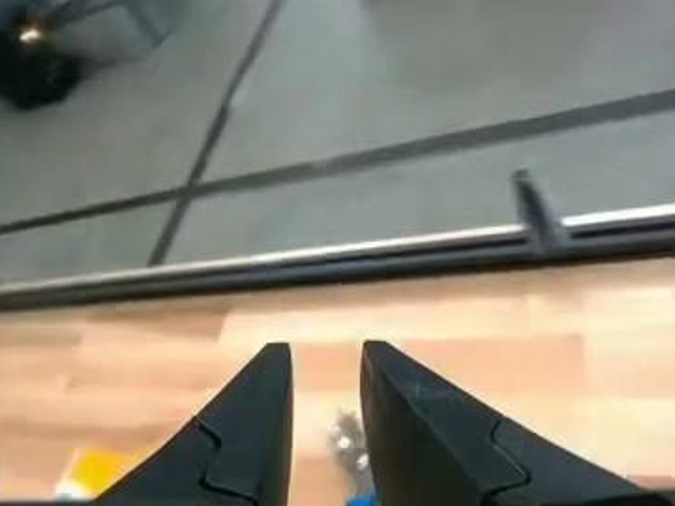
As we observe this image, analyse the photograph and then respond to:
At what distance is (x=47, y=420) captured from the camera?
0.547 metres

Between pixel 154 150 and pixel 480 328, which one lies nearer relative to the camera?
pixel 480 328

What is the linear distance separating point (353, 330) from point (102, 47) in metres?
3.500

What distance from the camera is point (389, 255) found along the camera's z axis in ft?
1.587

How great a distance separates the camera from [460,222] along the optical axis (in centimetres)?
163.0

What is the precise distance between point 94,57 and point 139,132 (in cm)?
106.4

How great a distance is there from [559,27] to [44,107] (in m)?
2.909

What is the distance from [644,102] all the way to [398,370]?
5.887ft

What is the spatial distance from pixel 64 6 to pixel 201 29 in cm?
77.1

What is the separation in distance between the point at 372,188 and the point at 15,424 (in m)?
1.403

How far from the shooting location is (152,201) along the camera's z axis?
2.317m

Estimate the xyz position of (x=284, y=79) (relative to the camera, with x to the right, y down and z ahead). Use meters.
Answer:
(-0.226, -0.712, 2.529)

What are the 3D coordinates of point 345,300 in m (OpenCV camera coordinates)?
(0.005, 0.038, 0.488)

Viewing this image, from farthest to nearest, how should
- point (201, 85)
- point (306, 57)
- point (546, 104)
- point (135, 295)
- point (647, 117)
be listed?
point (201, 85), point (306, 57), point (546, 104), point (647, 117), point (135, 295)

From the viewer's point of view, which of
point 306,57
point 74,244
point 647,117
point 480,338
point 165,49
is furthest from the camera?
point 165,49

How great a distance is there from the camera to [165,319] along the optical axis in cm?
56.7

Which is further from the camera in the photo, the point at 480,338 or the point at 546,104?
the point at 546,104

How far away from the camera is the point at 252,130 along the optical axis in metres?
2.358

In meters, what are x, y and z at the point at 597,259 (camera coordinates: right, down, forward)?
(0.166, 0.005, 0.413)

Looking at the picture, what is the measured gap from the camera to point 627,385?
36.1 cm

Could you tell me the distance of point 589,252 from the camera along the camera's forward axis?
41.0cm

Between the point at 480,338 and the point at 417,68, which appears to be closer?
the point at 480,338

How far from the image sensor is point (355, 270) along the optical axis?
1.599ft
